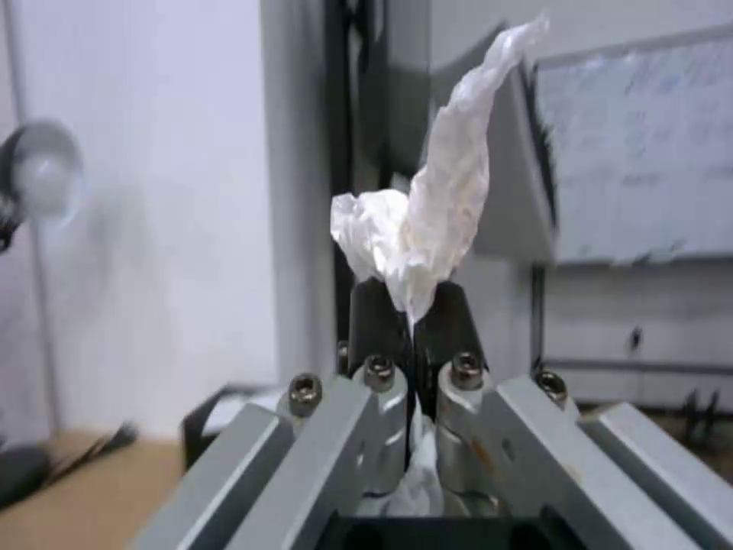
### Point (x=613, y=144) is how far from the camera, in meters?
2.386

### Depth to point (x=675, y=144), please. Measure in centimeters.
229.9

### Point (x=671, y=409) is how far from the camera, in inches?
99.7

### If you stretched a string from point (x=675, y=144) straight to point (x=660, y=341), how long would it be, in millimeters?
990

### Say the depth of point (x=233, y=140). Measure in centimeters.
67.2

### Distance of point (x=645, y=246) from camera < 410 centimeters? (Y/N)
Y

